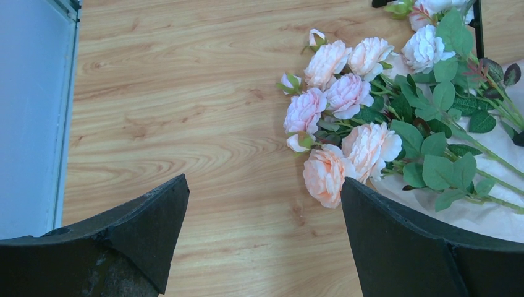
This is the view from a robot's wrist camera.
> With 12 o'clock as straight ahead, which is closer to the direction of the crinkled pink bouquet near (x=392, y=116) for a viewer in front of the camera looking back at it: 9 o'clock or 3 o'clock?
9 o'clock.
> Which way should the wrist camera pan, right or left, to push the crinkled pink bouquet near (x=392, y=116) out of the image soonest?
Left.
